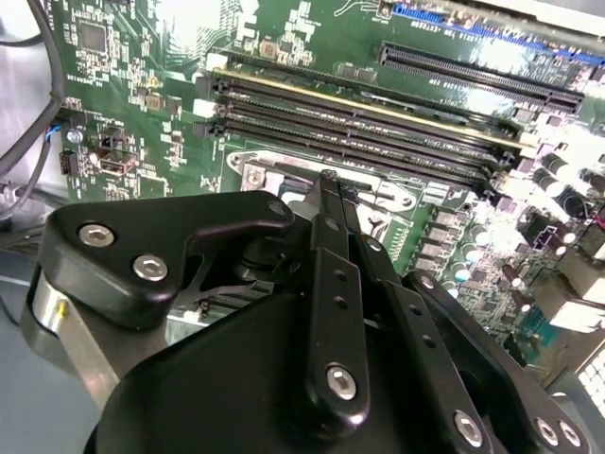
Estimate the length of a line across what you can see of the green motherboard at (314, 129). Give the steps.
Physical size ≈ 27.7 cm
Endpoints: (66, 67), (598, 200)
Size in pixels = sqrt((598 - 66)^2 + (200 - 67)^2) = 548 px
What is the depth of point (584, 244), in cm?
19.9
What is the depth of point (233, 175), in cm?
20.4
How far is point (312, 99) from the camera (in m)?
0.174
